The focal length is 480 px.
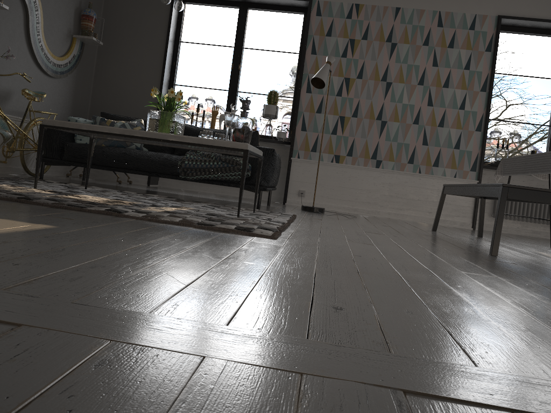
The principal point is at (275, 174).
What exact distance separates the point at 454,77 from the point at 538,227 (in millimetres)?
2155

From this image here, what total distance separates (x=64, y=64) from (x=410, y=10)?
4.23 meters

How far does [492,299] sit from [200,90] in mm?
37684

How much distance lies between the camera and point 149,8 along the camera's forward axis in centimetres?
628

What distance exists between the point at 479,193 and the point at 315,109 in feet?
9.58

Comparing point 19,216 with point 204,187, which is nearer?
point 19,216

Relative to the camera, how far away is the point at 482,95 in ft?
19.0

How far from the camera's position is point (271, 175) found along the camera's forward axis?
4.47 meters

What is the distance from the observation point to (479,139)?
19.0 feet

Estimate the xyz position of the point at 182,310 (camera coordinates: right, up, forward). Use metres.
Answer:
(-0.20, -0.29, 1.00)

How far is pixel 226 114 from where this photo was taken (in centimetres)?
342

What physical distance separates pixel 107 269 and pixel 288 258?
75 cm

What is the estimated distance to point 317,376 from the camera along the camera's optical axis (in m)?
0.74

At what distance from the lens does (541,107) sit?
115 ft

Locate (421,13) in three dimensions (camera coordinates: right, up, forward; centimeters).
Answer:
(181, 199, 590)

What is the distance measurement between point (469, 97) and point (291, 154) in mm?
2277

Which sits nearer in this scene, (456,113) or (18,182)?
(18,182)

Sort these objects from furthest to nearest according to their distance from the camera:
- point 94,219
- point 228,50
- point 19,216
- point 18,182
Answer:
point 228,50 > point 18,182 > point 94,219 > point 19,216

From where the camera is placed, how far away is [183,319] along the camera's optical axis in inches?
36.9

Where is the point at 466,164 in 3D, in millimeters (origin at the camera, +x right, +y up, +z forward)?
(2324, 118, 5801)

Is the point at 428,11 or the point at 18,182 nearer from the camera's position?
the point at 18,182

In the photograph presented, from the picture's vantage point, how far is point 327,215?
15.8 ft

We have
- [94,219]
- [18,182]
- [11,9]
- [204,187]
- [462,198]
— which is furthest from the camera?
[204,187]
